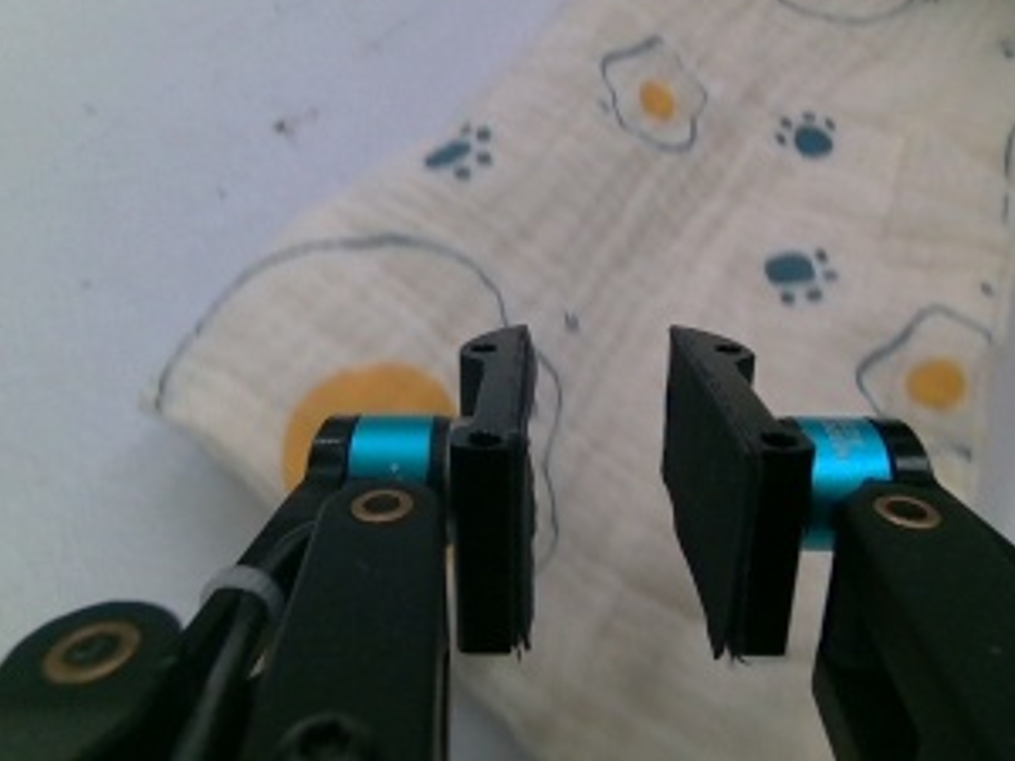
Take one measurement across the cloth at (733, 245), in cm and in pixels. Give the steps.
Actual size ≈ 13.4 cm
Edge pixels: (525, 56), (976, 465)
Size in pixels = √((976 - 525)² + (465 - 56)²) = 609 px
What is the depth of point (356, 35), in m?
0.22
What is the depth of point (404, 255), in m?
0.15
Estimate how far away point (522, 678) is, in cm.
12.5
